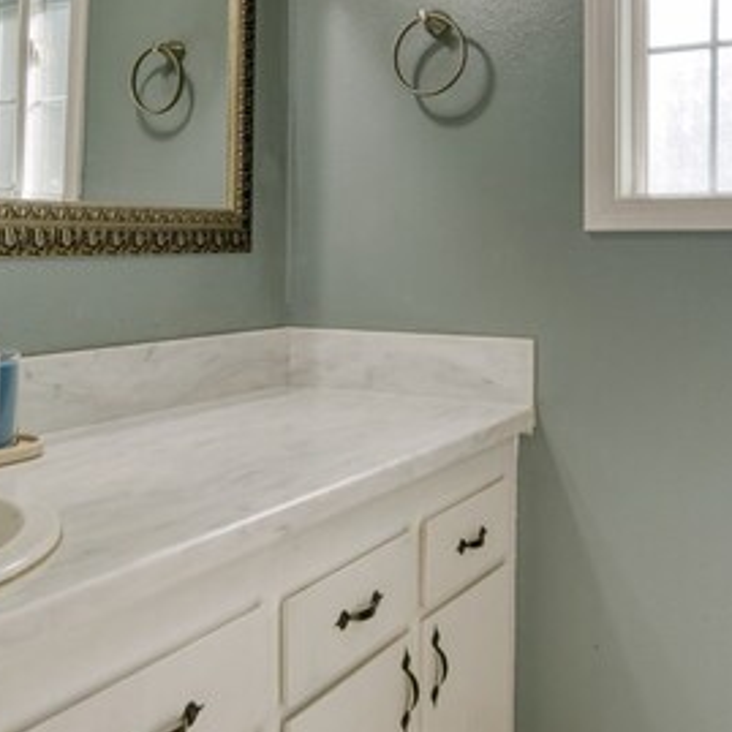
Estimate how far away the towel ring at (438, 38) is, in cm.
210.4
